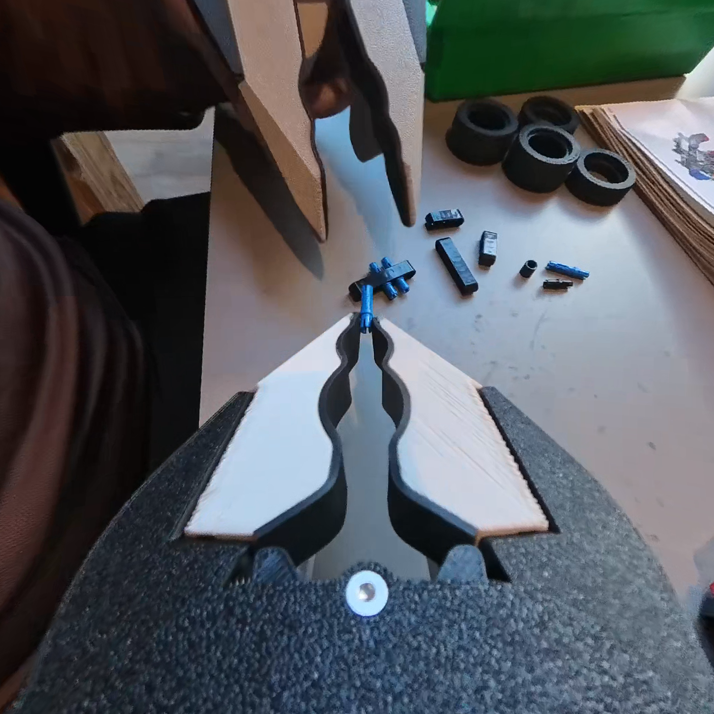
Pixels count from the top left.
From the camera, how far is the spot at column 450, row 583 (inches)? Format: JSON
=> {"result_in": 2.2}
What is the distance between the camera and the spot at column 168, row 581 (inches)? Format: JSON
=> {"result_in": 2.3}
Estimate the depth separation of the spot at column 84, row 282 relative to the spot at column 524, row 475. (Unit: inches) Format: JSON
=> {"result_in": 7.0}
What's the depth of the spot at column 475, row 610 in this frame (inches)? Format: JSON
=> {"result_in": 1.9}
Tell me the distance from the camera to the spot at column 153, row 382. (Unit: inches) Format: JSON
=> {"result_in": 10.4}
